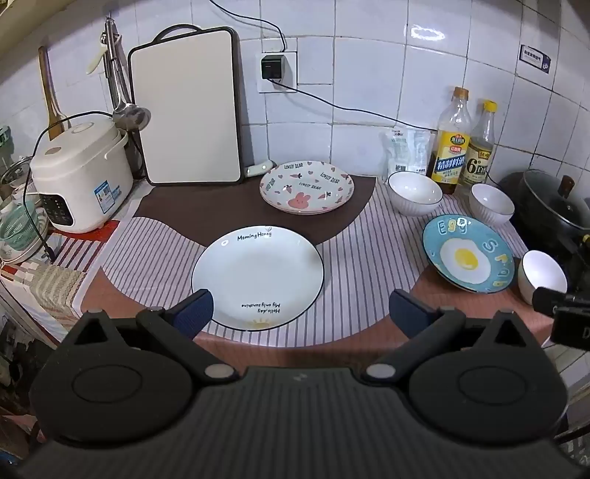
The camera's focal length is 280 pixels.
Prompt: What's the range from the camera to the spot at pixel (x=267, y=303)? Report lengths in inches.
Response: roughly 15.4in

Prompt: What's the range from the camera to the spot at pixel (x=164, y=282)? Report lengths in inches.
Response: roughly 16.9in

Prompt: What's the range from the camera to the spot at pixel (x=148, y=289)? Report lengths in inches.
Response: roughly 16.4in

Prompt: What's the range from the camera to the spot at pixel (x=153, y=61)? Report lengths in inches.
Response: roughly 18.9in

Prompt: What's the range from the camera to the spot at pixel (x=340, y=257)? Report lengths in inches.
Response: roughly 18.2in

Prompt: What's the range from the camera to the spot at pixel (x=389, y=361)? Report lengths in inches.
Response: roughly 2.5in

